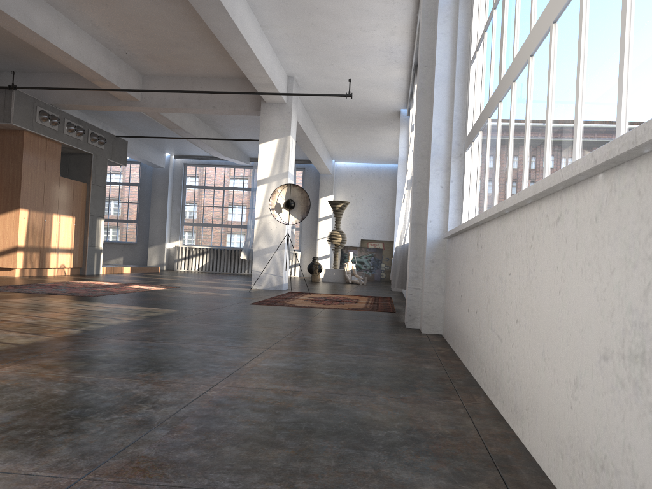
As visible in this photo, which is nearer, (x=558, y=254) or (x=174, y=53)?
(x=558, y=254)

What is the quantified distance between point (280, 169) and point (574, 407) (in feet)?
31.0

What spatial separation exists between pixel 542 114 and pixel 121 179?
1972cm

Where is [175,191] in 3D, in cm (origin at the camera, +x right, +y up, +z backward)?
(-612, 229, -1974)

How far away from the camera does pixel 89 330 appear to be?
4.06 metres

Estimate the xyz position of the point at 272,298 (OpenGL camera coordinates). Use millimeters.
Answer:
(-1127, -601, -8174)

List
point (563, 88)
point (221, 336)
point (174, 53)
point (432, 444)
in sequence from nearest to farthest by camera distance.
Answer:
point (432, 444) < point (563, 88) < point (221, 336) < point (174, 53)

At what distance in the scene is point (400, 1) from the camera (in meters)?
7.25

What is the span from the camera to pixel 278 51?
9.24 meters

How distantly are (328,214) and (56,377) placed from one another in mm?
16569

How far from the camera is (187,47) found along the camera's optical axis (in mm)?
9247

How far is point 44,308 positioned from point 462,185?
4.04 m

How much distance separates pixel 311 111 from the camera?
12.9 m

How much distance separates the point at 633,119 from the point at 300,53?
853 cm

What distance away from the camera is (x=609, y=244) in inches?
49.3

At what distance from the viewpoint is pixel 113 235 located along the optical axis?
19.8 metres

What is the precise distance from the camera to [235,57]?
819 centimetres

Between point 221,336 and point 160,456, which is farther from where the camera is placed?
point 221,336

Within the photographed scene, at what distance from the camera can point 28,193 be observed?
1062 cm

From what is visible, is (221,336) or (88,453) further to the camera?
(221,336)

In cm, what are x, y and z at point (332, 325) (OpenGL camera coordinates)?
(-16, -63, -518)

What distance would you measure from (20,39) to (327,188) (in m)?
10.8

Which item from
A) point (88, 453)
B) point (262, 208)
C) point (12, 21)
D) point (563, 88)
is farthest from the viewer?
point (262, 208)
